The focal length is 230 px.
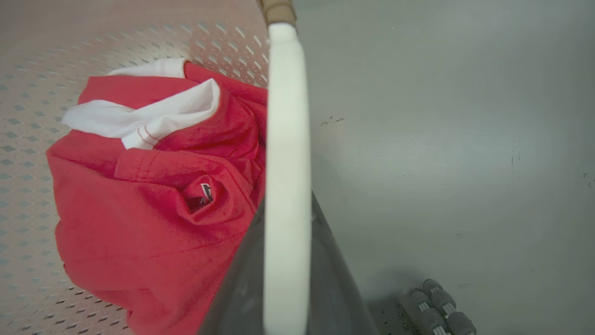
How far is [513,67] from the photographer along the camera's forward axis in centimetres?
28.7

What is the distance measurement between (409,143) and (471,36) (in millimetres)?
160

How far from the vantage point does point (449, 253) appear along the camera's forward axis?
303 millimetres

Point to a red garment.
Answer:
[148,210]

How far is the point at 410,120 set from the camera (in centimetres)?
31.4

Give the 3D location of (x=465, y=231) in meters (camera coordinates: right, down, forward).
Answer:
(0.221, 0.062, 0.297)

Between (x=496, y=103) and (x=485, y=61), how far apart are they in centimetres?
5.8

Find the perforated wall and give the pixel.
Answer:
(47, 70)

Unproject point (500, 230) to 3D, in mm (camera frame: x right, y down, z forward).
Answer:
(262, 58, 288)

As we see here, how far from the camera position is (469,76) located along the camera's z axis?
11.67 inches

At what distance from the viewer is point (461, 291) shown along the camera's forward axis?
302 mm

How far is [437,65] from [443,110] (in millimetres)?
61

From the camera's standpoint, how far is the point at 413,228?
1.035ft

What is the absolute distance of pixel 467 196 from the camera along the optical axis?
0.296 m

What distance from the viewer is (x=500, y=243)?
11.39 inches

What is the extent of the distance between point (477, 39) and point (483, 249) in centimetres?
27.6
